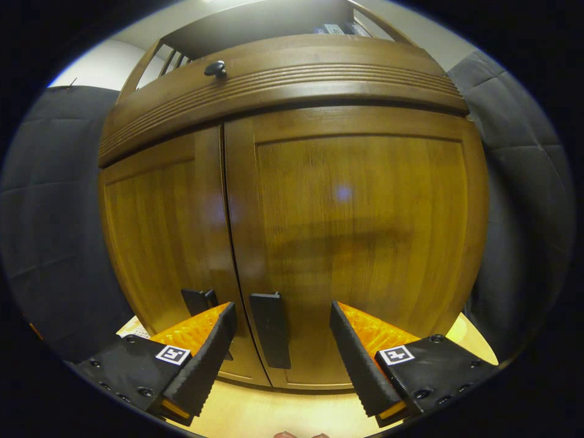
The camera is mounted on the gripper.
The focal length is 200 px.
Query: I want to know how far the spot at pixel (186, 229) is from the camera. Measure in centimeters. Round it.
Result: 19 centimeters
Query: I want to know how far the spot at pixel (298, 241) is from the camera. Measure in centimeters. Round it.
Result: 17 centimeters
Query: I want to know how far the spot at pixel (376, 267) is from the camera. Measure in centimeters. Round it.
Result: 16 centimeters
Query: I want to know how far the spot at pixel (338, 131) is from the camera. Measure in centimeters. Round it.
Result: 15 centimeters
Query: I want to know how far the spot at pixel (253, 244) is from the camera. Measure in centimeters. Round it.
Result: 18 centimeters
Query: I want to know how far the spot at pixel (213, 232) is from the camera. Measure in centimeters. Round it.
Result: 19 centimeters
